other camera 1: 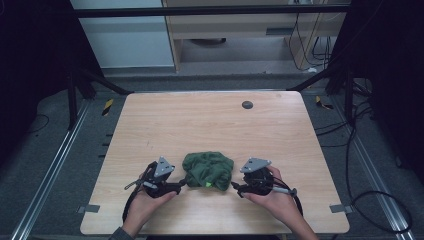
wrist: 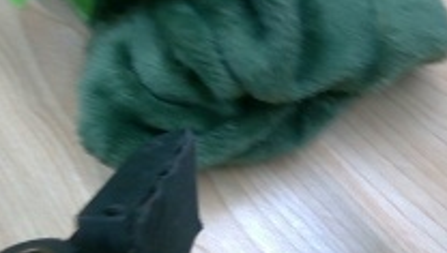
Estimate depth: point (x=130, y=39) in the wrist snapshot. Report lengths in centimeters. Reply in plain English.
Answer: About 12.9 centimetres from the camera.
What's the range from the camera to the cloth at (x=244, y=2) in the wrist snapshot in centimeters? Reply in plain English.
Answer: Depth: 11.7 centimetres.
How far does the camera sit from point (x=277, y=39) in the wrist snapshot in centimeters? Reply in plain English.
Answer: I'd say 11.6 centimetres.
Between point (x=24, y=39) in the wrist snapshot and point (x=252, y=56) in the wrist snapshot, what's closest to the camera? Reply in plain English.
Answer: The nearer one is point (x=252, y=56) in the wrist snapshot.
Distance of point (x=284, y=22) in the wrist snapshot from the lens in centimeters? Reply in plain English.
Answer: It's roughly 11.6 centimetres from the lens.
